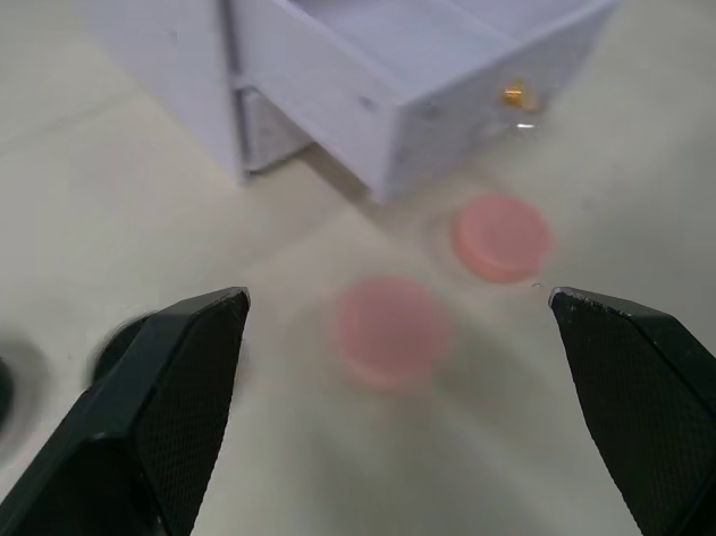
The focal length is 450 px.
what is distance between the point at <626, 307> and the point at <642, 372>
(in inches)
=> approx. 0.5 in
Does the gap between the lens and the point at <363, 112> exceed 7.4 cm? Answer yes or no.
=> yes
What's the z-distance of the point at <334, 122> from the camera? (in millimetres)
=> approx. 174 mm
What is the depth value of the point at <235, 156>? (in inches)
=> approx. 9.6 in
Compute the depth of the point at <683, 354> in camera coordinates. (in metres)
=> approx. 0.067 m
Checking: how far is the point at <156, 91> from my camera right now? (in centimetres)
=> approx. 28.0 cm
